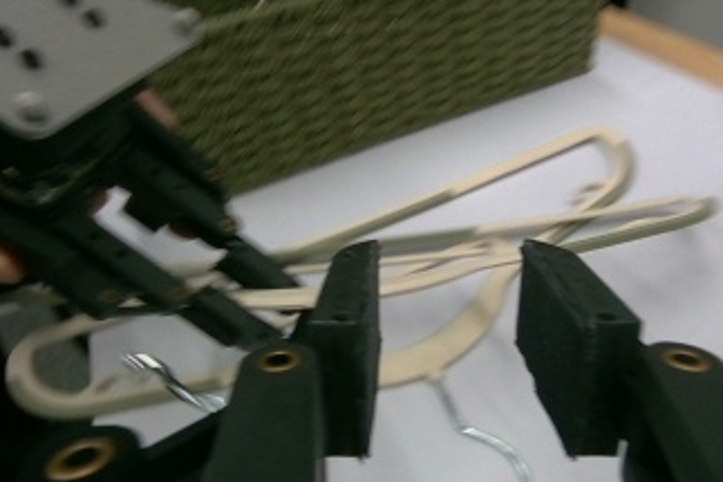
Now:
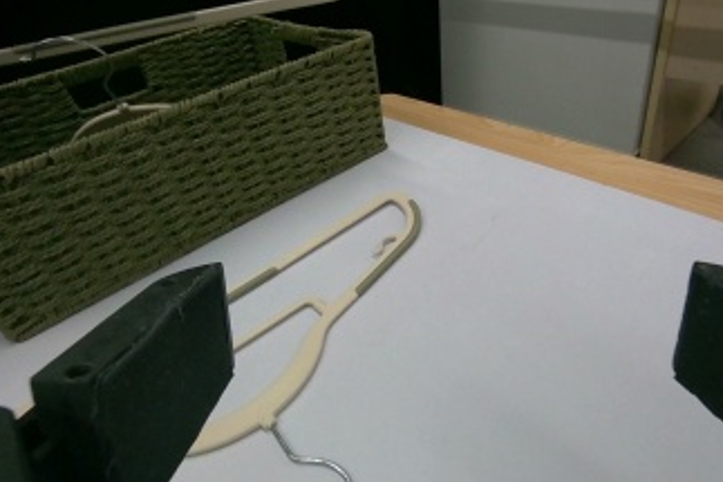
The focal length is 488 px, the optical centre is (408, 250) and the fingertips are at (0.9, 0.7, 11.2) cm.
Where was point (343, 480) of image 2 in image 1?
[515, 472]
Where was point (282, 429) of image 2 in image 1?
[449, 388]
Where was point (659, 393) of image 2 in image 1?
out of view
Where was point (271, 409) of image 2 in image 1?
[441, 361]
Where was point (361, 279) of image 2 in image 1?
[554, 228]
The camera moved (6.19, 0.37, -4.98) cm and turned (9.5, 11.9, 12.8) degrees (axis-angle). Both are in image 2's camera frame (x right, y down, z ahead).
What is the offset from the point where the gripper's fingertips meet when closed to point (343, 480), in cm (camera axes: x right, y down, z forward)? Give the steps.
In image 1: (515, 472)
Lens distortion: small
With the camera's turn undone = (515, 472) rotated by (-9.5, -11.9, -12.8) degrees = (475, 547)
Parallax in x = 475 - 343 = 132 px
Pixels from centre = 475 - 408 = 67 px
Depth = (focal length · move right - pixels from centre · move ahead) / parallax = (488 · 6.19 - 67 · (-4.98)) / 132 = (3020.72 - (-333.66)) / 132 = 3354.38 / 132 = 25.4 cm
Right of the camera = (x - centre x) · depth / focal length = (343 - 408) · 25.4 / 488 = -3.4 cm
Down from the camera = (y - centre y) · depth / focal length = (480 - 250) · 25.4 / 488 = 12.0 cm
Offset = (right, down, depth) - fingertips = (-3.4, 12.0, 25.4) - (0.9, 0.7, 11.2) = (-4.3, 11.3, 14.2) cm
If I closed now, would that point be between the fingertips? no
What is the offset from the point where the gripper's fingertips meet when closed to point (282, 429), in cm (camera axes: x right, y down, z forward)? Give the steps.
In image 1: (449, 388)
Lens distortion: small
With the camera's turn undone = (449, 388) rotated by (-9.5, -11.9, -12.8) degrees = (388, 478)
Parallax in x = 388 - 282 = 106 px
Pixels from centre = 388 - 408 = -20 px
Depth = (focal length · move right - pixels from centre · move ahead) / parallax = (488 · 6.19 - (-20) · (-4.98)) / 106 = (3020.72 - 99.6) / 106 = 2921.12 / 106 = 27.6 cm
Right of the camera = (x - centre x) · depth / focal length = (282 - 408) · 27.6 / 488 = -7.1 cm
Down from the camera = (y - centre y) · depth / focal length = (429 - 250) · 27.6 / 488 = 10.1 cm
Offset = (right, down, depth) - fingertips = (-7.1, 10.1, 27.6) - (0.9, 0.7, 11.2) = (-8.0, 9.4, 16.4) cm
If I closed now, would that point be between the fingertips? no
